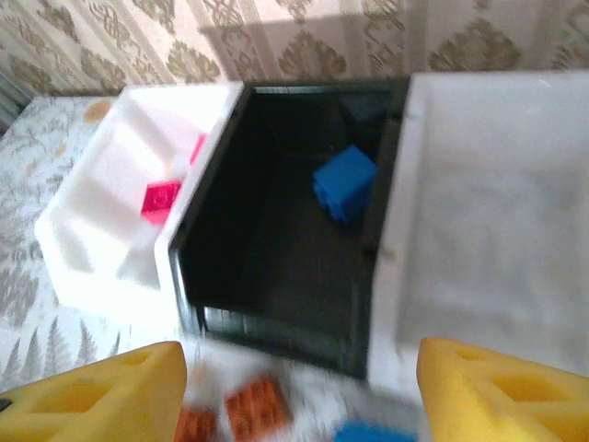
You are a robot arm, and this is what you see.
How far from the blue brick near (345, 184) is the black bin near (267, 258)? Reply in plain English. About 3.2 inches apart.
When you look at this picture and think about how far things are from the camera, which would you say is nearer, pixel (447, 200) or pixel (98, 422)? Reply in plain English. Pixel (98, 422) is in front.
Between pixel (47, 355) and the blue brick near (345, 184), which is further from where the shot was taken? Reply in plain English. It would be pixel (47, 355).
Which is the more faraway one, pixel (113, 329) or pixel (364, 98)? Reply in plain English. Looks like pixel (113, 329).
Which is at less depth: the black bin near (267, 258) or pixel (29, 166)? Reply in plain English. It's the black bin near (267, 258).
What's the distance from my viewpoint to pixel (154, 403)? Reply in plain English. Close to 3.0 inches.
